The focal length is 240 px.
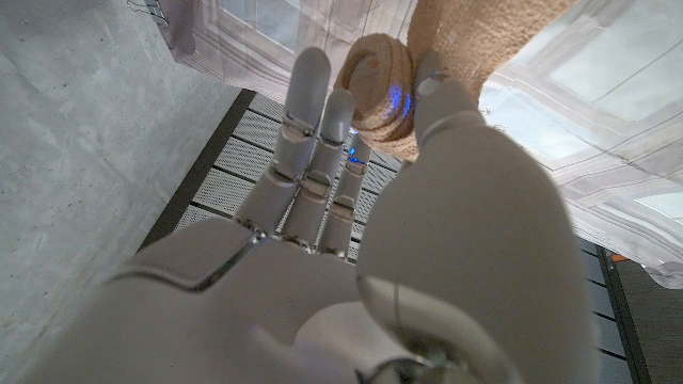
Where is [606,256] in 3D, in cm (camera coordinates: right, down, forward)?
(192.1, 38.2, 174.7)

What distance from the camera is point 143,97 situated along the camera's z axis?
2.468 ft

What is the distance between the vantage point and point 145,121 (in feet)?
2.609

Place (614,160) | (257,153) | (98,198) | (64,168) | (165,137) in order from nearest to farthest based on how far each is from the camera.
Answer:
(614,160) < (64,168) < (98,198) < (165,137) < (257,153)

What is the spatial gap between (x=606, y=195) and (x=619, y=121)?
21.2 centimetres

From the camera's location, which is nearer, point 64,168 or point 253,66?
point 253,66

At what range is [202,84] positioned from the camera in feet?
3.385

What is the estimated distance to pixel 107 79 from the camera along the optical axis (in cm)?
62.5

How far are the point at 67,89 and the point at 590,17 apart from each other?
957 mm

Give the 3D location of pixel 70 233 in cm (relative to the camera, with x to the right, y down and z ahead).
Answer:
(-76.6, 8.4, 66.2)

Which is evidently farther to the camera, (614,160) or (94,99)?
(94,99)

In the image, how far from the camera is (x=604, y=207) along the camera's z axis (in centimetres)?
52.2

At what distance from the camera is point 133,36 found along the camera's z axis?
0.658 meters

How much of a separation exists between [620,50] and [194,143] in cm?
133.4

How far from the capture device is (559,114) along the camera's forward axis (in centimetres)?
38.1

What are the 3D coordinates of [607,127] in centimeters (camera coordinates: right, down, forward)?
(40.9, -10.5, 37.0)

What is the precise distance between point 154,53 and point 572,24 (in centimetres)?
100.5

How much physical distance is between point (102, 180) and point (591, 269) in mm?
2696

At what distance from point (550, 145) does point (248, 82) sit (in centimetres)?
62.6

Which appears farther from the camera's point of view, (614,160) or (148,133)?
(148,133)

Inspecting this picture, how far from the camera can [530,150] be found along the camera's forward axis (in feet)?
1.536

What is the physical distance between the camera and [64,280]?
0.690 metres

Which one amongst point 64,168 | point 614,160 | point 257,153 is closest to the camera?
point 614,160
